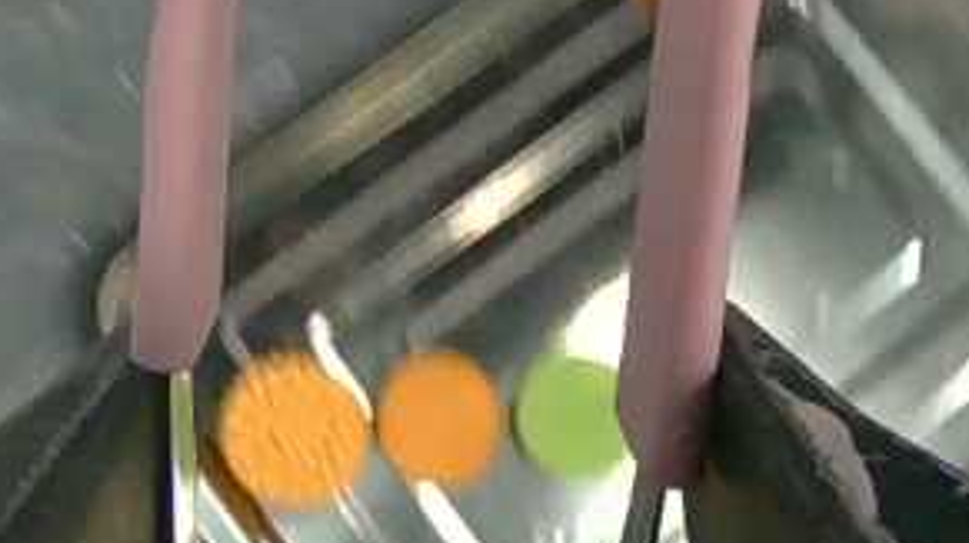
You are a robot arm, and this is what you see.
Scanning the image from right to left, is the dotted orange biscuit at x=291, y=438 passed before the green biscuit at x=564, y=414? no
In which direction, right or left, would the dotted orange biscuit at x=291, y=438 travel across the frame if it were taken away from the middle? left
